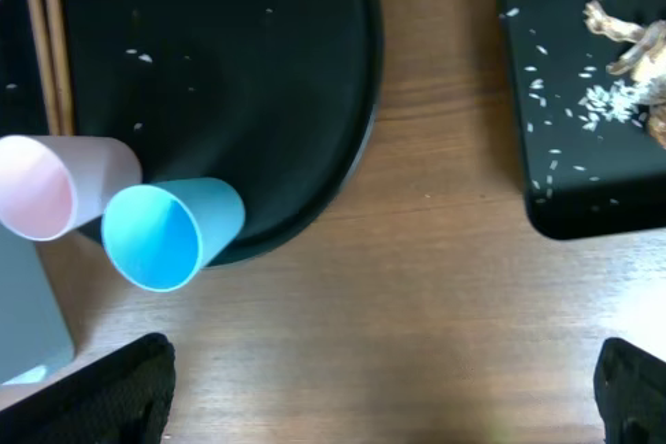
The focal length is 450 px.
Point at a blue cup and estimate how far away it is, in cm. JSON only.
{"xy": [174, 219], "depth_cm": 36.0}
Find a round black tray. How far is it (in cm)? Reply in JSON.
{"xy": [244, 108], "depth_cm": 35.7}
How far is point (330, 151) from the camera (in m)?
0.35
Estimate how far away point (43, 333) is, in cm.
43.1
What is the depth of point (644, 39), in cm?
28.8
